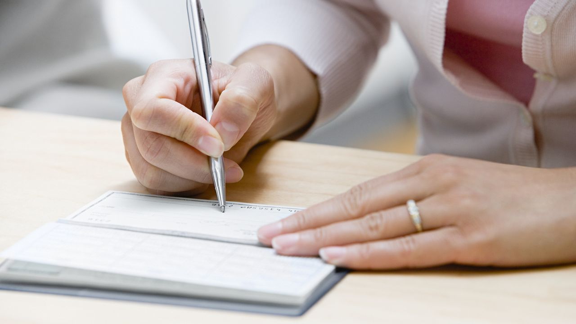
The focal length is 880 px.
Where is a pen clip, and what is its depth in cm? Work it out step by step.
Position in the image: (205, 37)
Edges: (200, 4), (211, 65)
Apparent size = √((211 - 200)² + (65 - 4)²) = 62 px
Physical size ≈ 3.3 cm
Distance = focal length · physical size / apparent size = 880 · 3.3 / 62 = 46.8 cm
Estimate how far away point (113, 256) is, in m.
0.385
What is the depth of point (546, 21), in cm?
47.8
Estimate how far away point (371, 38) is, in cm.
67.6
